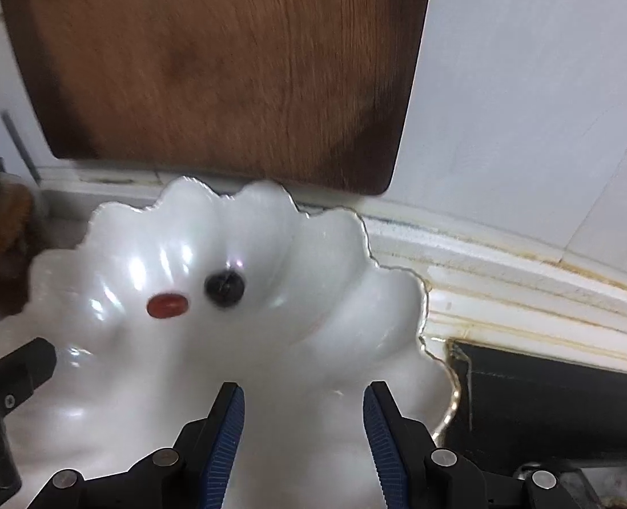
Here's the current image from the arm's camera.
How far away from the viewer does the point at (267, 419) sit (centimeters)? 20.2 cm
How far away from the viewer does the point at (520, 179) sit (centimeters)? 19.9 cm
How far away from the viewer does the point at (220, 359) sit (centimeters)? 22.6 cm
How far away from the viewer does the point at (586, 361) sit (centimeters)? 22.9 cm
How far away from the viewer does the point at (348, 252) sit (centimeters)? 22.6 cm
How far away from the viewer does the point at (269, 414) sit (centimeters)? 20.4 cm
